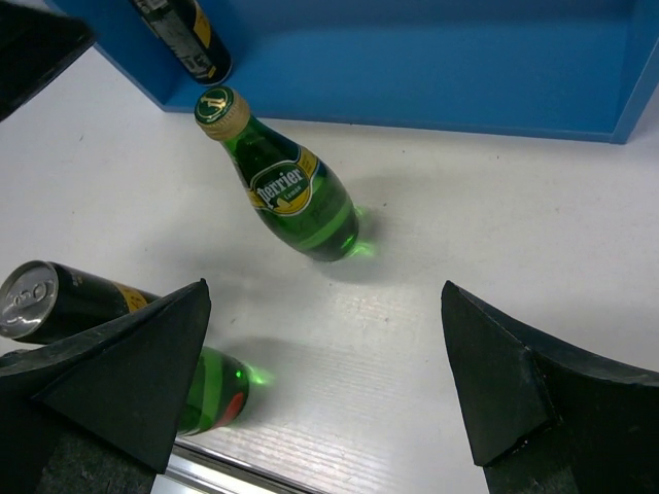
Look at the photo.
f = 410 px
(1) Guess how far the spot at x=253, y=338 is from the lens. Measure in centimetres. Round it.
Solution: 37
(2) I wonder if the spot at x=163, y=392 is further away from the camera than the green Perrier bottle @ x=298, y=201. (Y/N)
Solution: N
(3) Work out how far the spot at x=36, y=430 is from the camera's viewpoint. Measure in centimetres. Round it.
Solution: 7
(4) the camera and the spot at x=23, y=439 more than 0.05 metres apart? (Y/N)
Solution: Y
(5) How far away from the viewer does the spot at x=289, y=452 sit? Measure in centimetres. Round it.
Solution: 32
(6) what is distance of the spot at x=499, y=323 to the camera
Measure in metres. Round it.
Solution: 0.10
